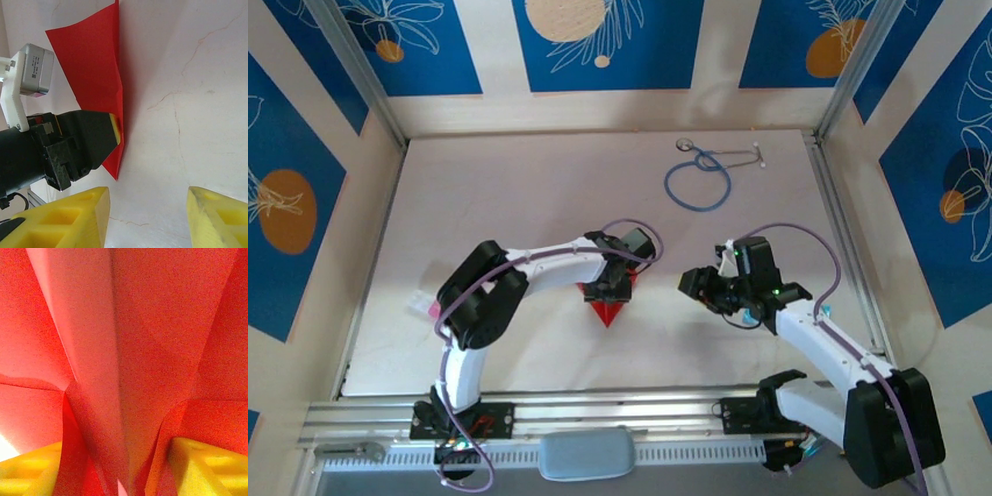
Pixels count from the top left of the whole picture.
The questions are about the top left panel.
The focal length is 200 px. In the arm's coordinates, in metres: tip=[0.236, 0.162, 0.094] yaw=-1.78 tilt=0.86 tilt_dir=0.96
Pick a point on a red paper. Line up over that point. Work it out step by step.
Red paper: at (92, 62)
Where the gripper would land: (230, 157)
Error right in the picture ~ -0.165 m
Error up in the picture ~ 0.083 m
Picture right, in the arm's axes = (cos(yaw), sin(yaw)) = (cos(-1.78), sin(-1.78)) = (-0.208, -0.978)
Picture up, in the arm's axes = (-sin(yaw), cos(yaw)) = (0.978, -0.208)
Move = error right * picture right + error up * picture up = -0.165 * (-0.208, -0.978) + 0.083 * (0.978, -0.208) = (0.115, 0.144) m
Target = tip + move = (0.236, 0.162) + (0.115, 0.144) = (0.351, 0.306) m
Length of the move = sqrt(0.115**2 + 0.144**2) = 0.184 m
Lined up to begin with (within 0.02 m)? 0.184 >= 0.02, so no
